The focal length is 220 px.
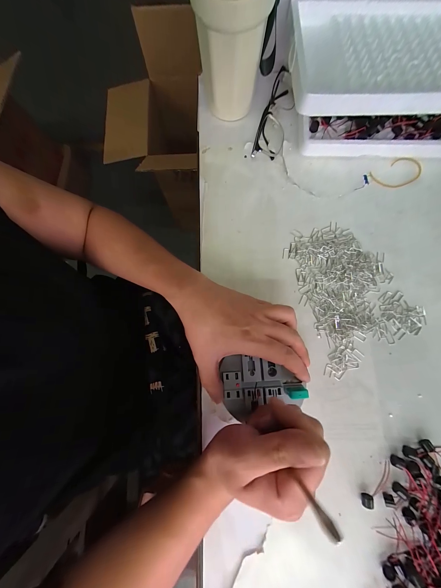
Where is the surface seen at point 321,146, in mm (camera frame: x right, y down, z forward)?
(142, -207, 310)

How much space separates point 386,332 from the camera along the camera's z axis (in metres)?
0.283

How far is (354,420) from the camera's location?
268mm

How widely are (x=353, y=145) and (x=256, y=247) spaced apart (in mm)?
193

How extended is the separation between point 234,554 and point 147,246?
36.7cm

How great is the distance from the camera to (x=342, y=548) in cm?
24.4

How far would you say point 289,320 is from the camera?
0.842 ft

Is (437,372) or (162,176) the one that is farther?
(162,176)

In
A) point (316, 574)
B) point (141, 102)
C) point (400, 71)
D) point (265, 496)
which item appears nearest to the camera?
point (265, 496)

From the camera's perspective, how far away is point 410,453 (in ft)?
0.828

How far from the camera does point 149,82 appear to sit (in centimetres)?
72.3

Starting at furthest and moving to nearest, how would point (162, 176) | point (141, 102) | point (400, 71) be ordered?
point (141, 102)
point (162, 176)
point (400, 71)

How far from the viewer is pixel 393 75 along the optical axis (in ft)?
0.870

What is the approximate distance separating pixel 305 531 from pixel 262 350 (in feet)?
0.702

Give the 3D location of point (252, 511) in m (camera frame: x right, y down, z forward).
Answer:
(0.036, 0.249, 0.253)

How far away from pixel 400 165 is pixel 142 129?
3.538 ft

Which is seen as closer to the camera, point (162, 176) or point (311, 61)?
point (311, 61)

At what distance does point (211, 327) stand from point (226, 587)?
0.921 feet

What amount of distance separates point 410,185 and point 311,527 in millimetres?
457

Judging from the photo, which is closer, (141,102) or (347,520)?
(347,520)

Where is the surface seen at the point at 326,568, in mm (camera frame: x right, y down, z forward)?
(116, 299, 240)

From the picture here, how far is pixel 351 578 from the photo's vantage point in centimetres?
23.8

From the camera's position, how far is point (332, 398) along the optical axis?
27.4 centimetres
